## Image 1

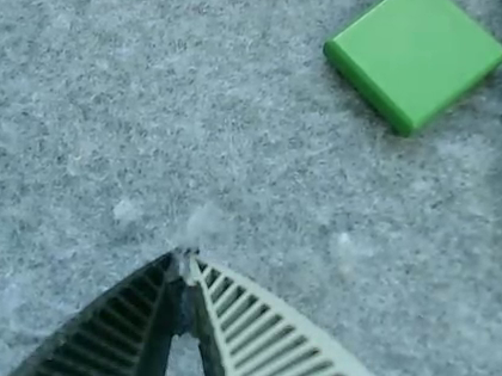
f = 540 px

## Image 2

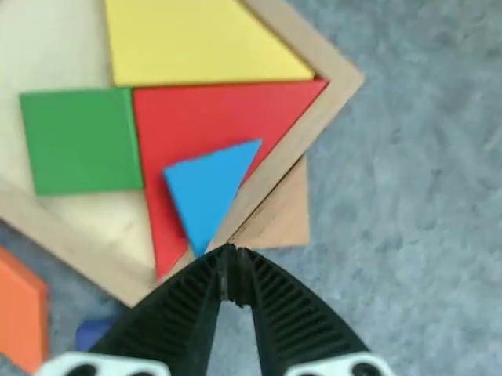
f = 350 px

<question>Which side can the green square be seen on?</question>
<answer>left</answer>
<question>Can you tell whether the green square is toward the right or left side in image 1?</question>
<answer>right</answer>
